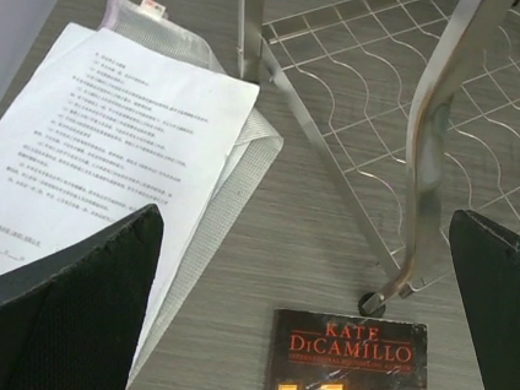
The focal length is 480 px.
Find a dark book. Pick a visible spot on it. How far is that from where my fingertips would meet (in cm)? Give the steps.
Where the fingertips would meet: pixel (310, 218), depth ≈ 14.9 cm
Dark book: pixel (346, 386), depth ≈ 37.5 cm
Forward = object depth − fingertip depth = 37.5 − 14.9 = 22.6 cm
Right of the fingertips ≈ 2.3 cm
Down from the fingertips ≈ 16.0 cm
Distance = √(forward² + right² + down²) = √(22.6² + 2.3² + 16.0²) = 27.8 cm
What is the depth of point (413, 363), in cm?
38.6
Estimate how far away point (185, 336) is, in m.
0.390
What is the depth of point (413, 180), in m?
0.257
